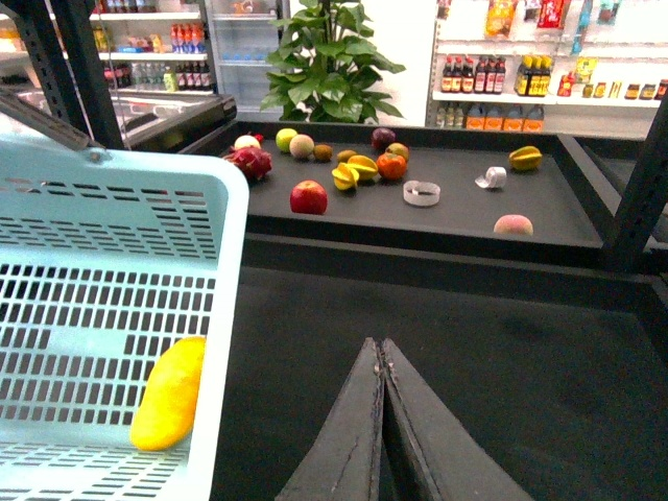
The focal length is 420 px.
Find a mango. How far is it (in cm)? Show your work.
Position in the image: (168, 395)
Opposite edges: (153, 450), (194, 337)
Apparent size = √((194 − 153)² + (450 − 337)²) = 120 px
Physical size ≈ 12.1 cm
Depth = focal length × physical size / apparent size = 420 × 12.1 / 120 = 42.4 cm
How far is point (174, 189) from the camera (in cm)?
37.3
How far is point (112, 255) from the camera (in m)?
0.515
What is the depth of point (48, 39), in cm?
74.9
